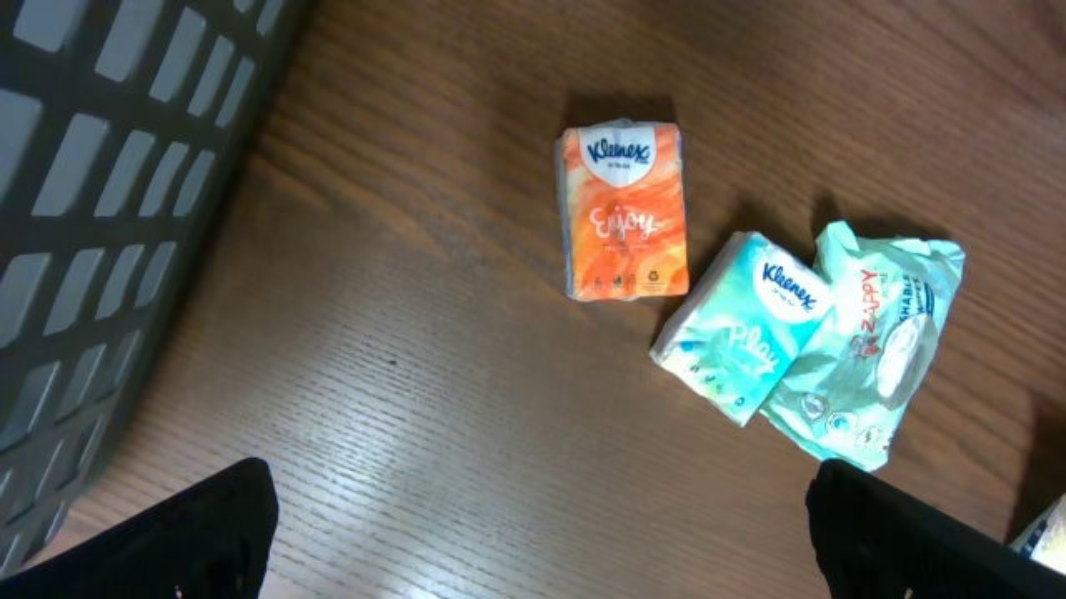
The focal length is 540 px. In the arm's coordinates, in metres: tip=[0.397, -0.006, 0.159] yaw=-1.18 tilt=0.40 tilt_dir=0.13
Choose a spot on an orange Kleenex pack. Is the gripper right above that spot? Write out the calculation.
Orange Kleenex pack: at (620, 155)
Spot straight below the gripper: (497, 347)
Error right in the picture: about 0.052 m
Error up in the picture: about 0.086 m
Picture right, in the arm's axes = (cos(yaw), sin(yaw)) = (cos(-1.18), sin(-1.18)) = (0.381, -0.925)
Picture up, in the arm's axes = (-sin(yaw), cos(yaw)) = (0.925, 0.381)
Move = error right * picture right + error up * picture up = 0.052 * (0.381, -0.925) + 0.086 * (0.925, 0.381) = (0.099, -0.015) m
Goal = tip + move = (0.397, -0.006) + (0.099, -0.015) = (0.496, -0.021) m
Distance to move = sqrt(0.099^2 + (-0.015)^2) = 0.100 m
Lined up (within 0.02 m)? 0.100 >= 0.02, so no
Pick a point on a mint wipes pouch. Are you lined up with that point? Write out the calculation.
Mint wipes pouch: at (835, 406)
Spot straight below the gripper: (497, 347)
Error right in the picture: about 0.154 m
Error up in the picture: about -0.025 m
Picture right, in the arm's axes = (cos(yaw), sin(yaw)) = (cos(-1.18), sin(-1.18)) = (0.381, -0.925)
Picture up, in the arm's axes = (-sin(yaw), cos(yaw)) = (0.925, 0.381)
Move = error right * picture right + error up * picture up = 0.154 * (0.381, -0.925) + (-0.025) * (0.925, 0.381) = (0.036, -0.152) m
Goal = tip + move = (0.397, -0.006) + (0.036, -0.152) = (0.433, -0.158) m
Distance to move = sqrt(0.036^2 + (-0.152)^2) = 0.156 m
Lined up (within 0.02 m)? 0.156 >= 0.02, so no
